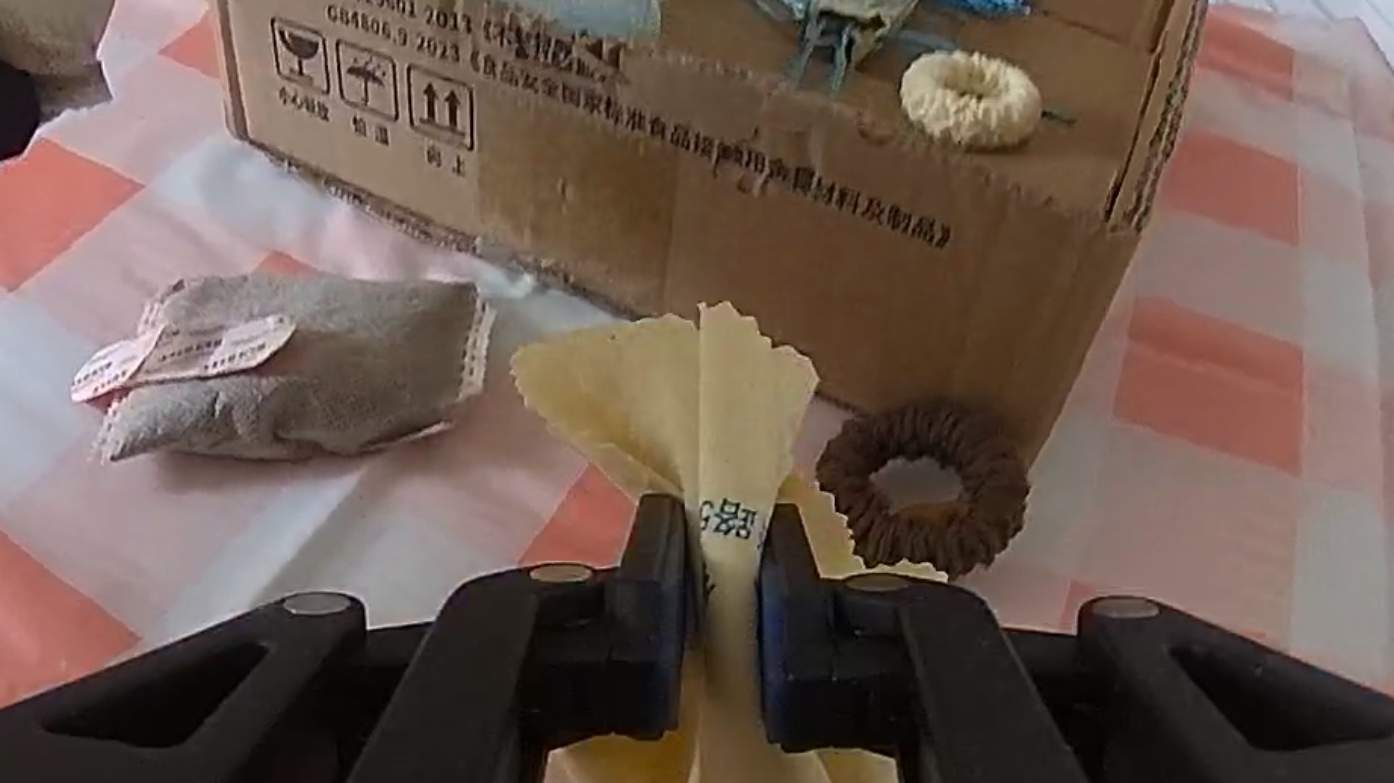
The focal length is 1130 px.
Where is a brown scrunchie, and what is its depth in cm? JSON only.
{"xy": [963, 537], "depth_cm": 22.9}
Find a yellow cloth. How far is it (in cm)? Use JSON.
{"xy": [678, 407], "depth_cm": 15.4}
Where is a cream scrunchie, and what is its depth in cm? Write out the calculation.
Location: (971, 100)
Endpoints: (902, 84), (1039, 115)
Span in the image = √((1039 - 902)² + (115 - 84)²) = 140 px
Actual span ≈ 4.4 cm
Distance from the camera = focal length · actual span / span in the image = 1130 · 4.4 / 140 = 35.5 cm
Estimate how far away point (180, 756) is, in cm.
6.1
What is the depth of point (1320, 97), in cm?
44.3
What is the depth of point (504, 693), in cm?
7.6
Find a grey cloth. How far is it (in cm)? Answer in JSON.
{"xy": [383, 360], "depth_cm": 25.2}
